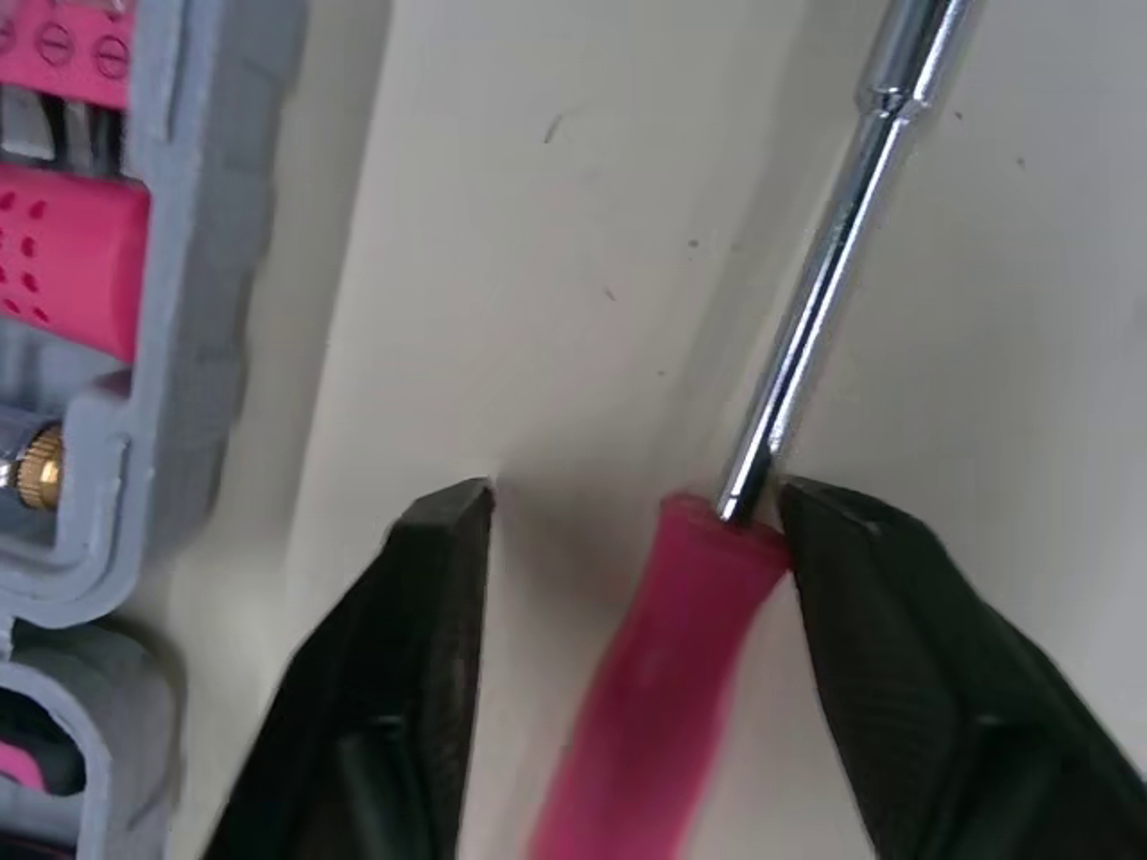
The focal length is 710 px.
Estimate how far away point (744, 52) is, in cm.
8.9
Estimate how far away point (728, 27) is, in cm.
8.9
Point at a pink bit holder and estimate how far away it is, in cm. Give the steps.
Position in the image: (74, 232)
Endpoints: (60, 336), (76, 175)
Size in pixels = √((76 - 60)² + (336 - 175)²) = 162 px
Real size ≈ 2.0 cm
Distance = focal length · real size / size in pixels = 710 · 2.0 / 162 = 8.8 cm
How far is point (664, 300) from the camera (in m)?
0.096
